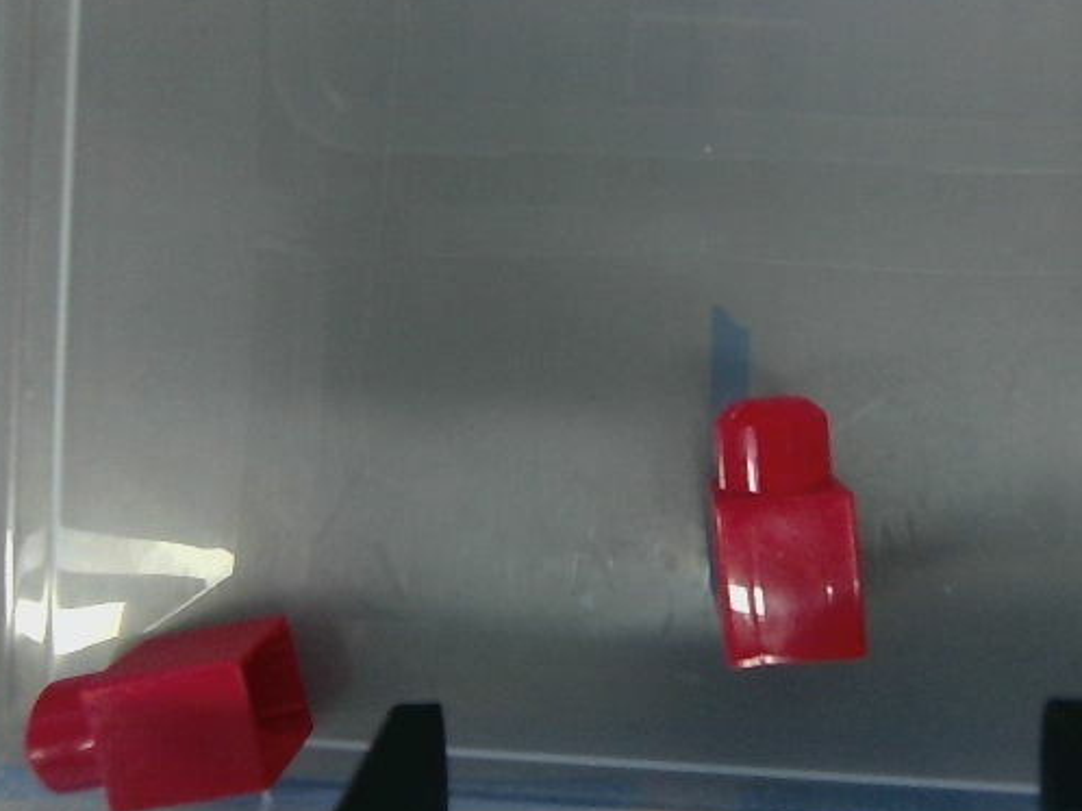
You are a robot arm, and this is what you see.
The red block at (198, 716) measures 4.0 centimeters across.
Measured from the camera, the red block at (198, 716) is 22.3 centimeters away.
